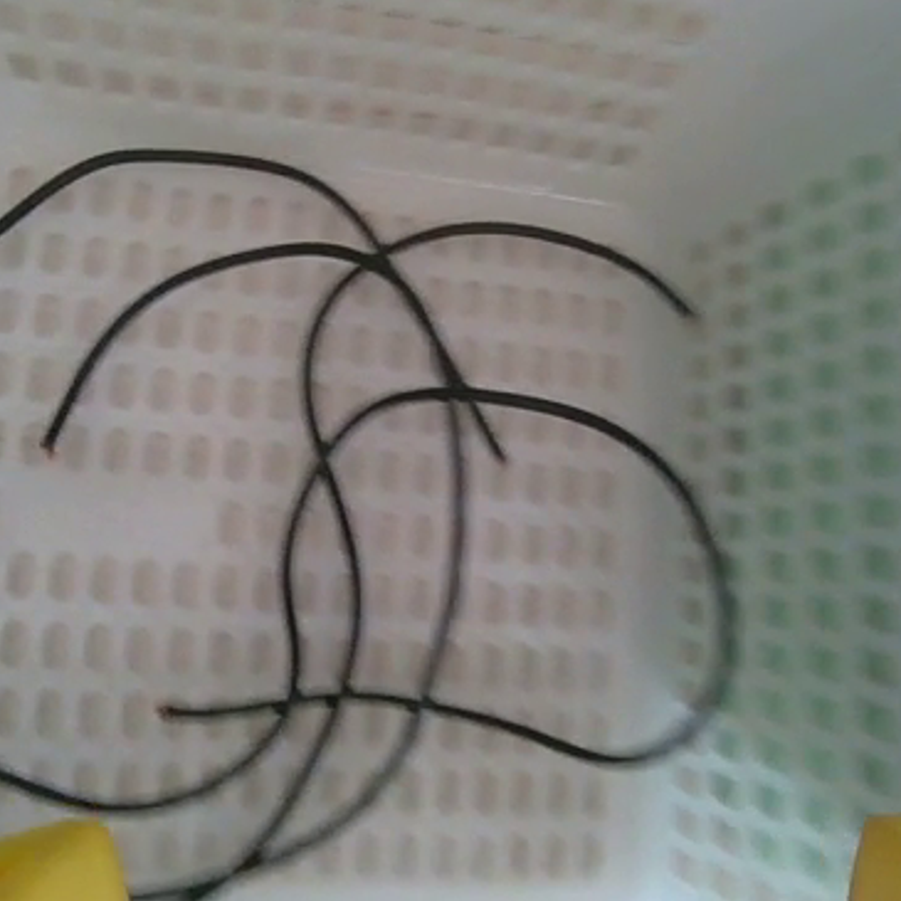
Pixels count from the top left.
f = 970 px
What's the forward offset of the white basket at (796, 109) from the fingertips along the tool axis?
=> 157 mm
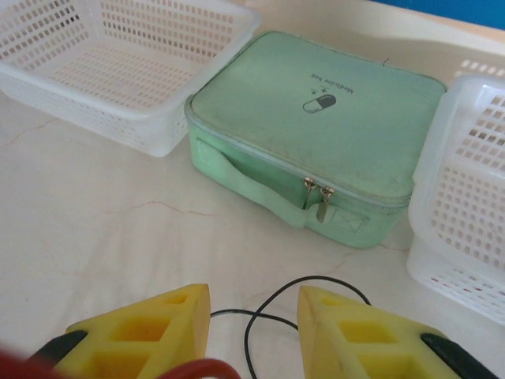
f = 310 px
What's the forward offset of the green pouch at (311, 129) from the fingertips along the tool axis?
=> 237 mm
